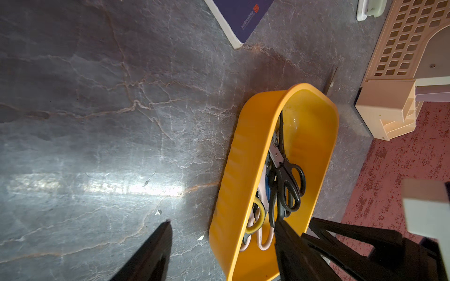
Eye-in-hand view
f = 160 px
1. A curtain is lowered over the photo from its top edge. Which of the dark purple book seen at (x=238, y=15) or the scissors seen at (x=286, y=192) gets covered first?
the dark purple book
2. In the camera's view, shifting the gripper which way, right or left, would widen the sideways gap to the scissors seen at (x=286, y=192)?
left
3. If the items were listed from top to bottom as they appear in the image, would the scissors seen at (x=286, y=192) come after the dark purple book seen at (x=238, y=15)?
yes
